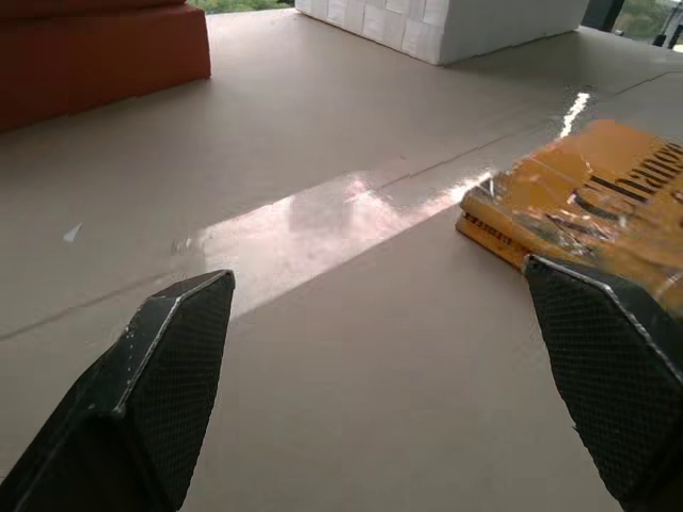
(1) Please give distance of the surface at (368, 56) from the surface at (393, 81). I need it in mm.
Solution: My estimate is 69 millimeters.
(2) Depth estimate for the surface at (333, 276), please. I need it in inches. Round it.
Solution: The camera is 7 inches from the surface at (333, 276).
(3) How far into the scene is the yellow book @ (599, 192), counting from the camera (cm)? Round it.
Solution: About 22 centimeters.
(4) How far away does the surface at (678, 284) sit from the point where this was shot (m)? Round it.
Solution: 0.17 meters, roughly.
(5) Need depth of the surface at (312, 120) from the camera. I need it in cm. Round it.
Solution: Somewhere near 31 centimeters.
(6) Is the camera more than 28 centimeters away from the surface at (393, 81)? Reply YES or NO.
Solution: YES
